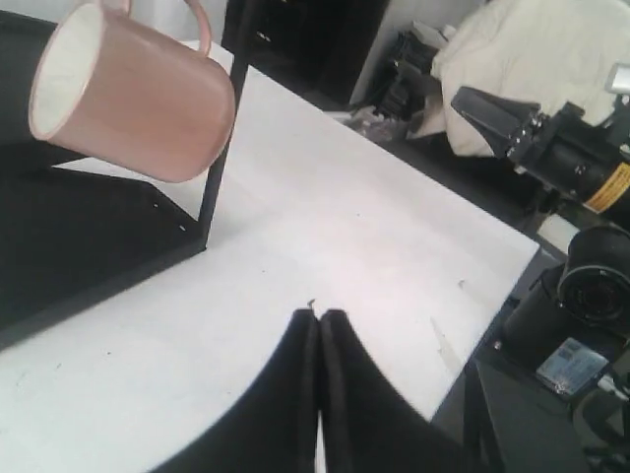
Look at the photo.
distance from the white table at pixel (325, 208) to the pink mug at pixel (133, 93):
41.9 centimetres
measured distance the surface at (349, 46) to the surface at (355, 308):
234.0 centimetres
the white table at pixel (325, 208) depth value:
65.0 centimetres
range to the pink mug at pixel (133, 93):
24.8 centimetres
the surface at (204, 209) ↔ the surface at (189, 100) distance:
24.3 centimetres
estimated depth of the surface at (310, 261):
55.2 centimetres
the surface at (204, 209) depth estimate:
50.1 centimetres
